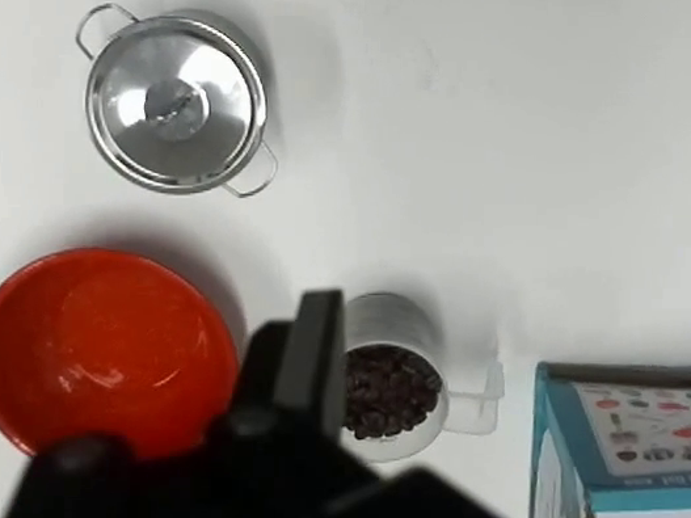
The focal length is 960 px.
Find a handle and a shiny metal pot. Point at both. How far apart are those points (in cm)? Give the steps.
Handle: at (97, 9), depth ~ 57.4 cm
Shiny metal pot: at (178, 112), depth ~ 52.9 cm
Difference across the image ~ 8.9 cm
Depth difference = 57.4 - 52.9 = 4.5 cm
Total distance = sqrt(difference across the image**2 + depth difference**2) = sqrt(8.9**2 + 4.5**2) = 10.0 cm
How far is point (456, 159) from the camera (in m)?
0.616
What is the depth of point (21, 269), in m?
0.584
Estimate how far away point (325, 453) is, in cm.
11.2
